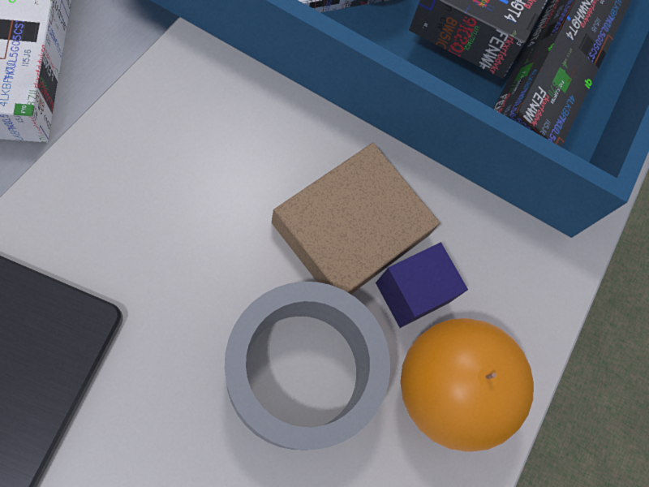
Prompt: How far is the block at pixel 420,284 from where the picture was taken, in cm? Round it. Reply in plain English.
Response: The estimated depth of the block at pixel 420,284 from the camera is 43 cm.

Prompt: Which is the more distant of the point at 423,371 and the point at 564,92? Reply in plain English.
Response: Of the pair the point at 423,371 and the point at 564,92, the one farther out is the point at 564,92.

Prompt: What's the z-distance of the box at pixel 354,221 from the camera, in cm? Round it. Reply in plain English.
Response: Looking through the camera, the box at pixel 354,221 is about 45 cm away.

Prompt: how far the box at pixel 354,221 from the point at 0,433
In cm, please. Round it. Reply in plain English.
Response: The Euclidean distance from the box at pixel 354,221 to the point at 0,433 measures 26 cm.

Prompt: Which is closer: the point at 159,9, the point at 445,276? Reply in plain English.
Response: Checking the point at 159,9 against the point at 445,276, the one with less depth is the point at 445,276.

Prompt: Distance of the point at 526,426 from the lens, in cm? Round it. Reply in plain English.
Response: Looking through the camera, the point at 526,426 is about 45 cm away.

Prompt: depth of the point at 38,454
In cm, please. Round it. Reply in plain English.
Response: The photo places the point at 38,454 at a depth of 39 cm.

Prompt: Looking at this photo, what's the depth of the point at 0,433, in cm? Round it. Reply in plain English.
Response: The camera is separated from the point at 0,433 by 39 cm.

